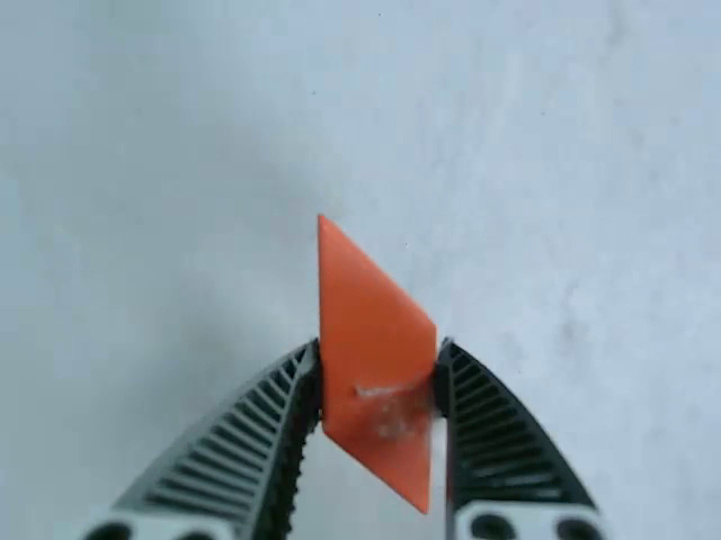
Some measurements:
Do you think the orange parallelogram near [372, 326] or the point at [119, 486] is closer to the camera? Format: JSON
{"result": "orange parallelogram near [372, 326]"}
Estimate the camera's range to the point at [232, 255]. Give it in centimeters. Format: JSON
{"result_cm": 20.2}
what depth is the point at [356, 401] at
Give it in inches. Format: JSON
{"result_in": 4.8}
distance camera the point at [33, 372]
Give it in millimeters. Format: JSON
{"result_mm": 219}
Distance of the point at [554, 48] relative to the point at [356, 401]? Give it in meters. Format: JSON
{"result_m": 0.140}
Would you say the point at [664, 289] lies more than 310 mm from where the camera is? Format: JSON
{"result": false}
